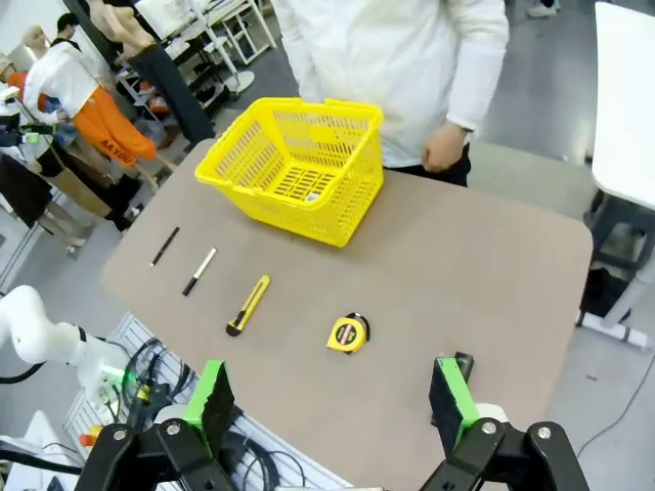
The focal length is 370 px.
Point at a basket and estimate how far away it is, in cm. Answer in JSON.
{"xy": [297, 163], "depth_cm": 93.1}
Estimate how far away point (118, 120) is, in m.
2.266
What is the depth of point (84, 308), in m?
2.412
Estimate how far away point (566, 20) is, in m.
2.369
